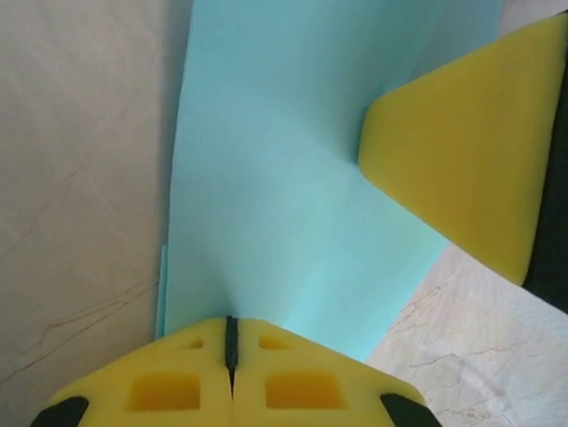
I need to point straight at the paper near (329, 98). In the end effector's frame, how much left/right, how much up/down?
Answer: 2.0 cm to the right / 4.5 cm up.
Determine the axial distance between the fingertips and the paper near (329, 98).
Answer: 2.1 cm.
